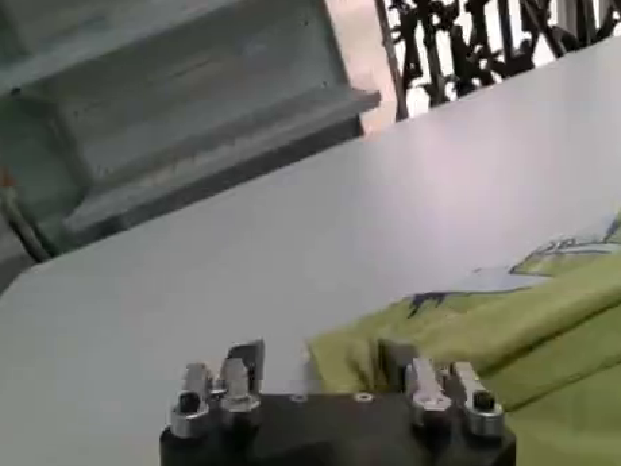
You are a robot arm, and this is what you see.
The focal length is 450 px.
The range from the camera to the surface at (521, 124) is 0.534 m.
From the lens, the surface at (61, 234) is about 1.114 m away.
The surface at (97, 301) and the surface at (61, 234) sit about 0.748 m from each other.
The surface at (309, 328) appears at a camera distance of 0.327 m.
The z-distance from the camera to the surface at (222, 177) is 1.475 m.
